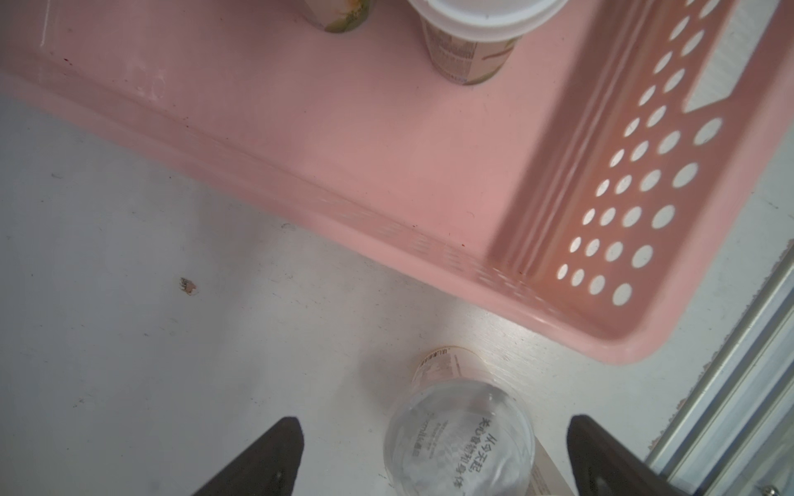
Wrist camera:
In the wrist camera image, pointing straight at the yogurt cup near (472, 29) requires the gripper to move up.
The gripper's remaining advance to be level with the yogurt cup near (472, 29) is 59 millimeters.
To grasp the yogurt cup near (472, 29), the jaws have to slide right.
